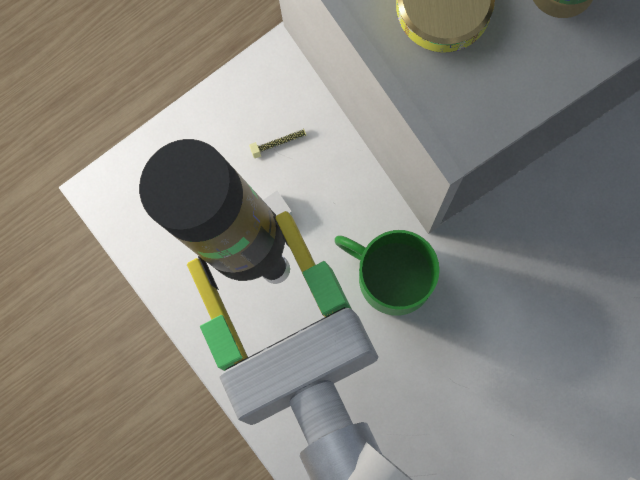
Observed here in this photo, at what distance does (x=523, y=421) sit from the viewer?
1423 mm

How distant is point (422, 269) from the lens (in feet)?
4.736

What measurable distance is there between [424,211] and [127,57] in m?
1.001

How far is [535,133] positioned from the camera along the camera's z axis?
4.753 ft

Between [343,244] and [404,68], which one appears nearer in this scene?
[404,68]

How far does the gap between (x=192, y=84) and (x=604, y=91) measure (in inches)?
36.83

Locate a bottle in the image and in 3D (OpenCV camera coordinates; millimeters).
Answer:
[213, 211], at (-84, -23, 1013)

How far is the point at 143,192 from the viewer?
103.0 centimetres

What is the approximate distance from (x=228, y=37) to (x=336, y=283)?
1.175 meters

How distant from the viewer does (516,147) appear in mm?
1447

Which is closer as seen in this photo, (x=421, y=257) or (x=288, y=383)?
(x=288, y=383)

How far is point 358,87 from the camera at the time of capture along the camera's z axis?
1258mm

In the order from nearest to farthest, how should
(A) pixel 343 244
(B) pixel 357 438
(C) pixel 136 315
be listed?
(B) pixel 357 438 → (A) pixel 343 244 → (C) pixel 136 315

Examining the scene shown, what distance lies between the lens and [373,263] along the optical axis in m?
1.446

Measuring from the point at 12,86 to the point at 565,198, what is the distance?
1135 millimetres

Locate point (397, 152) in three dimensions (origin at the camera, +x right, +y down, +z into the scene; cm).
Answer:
(7.8, -8.8, 128.6)

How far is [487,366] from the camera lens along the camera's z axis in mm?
1432

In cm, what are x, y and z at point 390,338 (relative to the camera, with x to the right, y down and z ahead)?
(7.9, 11.1, 143.9)
